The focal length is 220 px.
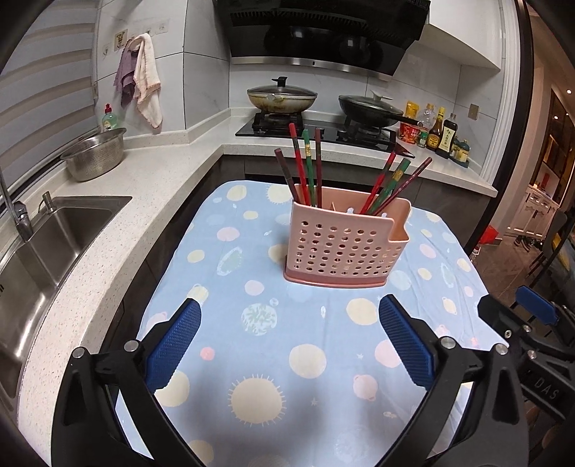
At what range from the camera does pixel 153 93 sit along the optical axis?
562 millimetres

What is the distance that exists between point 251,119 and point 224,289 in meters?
0.992

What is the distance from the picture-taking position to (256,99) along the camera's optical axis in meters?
0.811

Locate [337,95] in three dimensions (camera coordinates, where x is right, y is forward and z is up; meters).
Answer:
(0.283, 1.073, 0.792)

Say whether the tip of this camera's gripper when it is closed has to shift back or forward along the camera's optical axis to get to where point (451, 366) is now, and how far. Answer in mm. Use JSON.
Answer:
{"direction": "back", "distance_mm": 81}

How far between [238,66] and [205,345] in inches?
52.03

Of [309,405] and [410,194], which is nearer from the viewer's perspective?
[309,405]

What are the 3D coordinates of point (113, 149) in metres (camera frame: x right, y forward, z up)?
(-0.568, 0.514, 0.273)

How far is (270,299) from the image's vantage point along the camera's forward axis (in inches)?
12.86

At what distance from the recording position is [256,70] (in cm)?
99.4

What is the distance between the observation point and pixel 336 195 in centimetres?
32.1

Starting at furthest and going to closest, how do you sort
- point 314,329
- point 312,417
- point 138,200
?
point 138,200 → point 314,329 → point 312,417

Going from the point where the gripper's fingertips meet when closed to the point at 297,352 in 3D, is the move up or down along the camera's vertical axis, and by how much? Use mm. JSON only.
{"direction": "down", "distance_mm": 124}

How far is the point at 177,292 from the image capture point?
0.307 meters

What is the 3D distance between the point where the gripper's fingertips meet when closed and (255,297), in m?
0.210

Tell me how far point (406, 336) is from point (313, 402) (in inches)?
8.23

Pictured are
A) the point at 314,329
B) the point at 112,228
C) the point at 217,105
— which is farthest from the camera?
the point at 217,105

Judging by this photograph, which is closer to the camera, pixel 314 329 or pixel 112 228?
pixel 314 329

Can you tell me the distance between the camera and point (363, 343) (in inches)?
10.86

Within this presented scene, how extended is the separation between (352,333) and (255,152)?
648mm

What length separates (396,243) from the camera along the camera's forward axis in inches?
11.70

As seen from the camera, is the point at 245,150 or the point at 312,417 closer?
the point at 312,417

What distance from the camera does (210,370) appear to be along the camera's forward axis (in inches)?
8.99

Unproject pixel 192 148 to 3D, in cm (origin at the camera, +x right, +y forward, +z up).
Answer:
(-33.0, 67.3, 29.3)

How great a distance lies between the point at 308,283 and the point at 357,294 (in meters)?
0.084

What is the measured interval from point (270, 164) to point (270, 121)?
0.295 metres

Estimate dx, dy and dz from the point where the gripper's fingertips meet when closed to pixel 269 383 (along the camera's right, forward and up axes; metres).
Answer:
(-0.023, 0.096, -0.151)
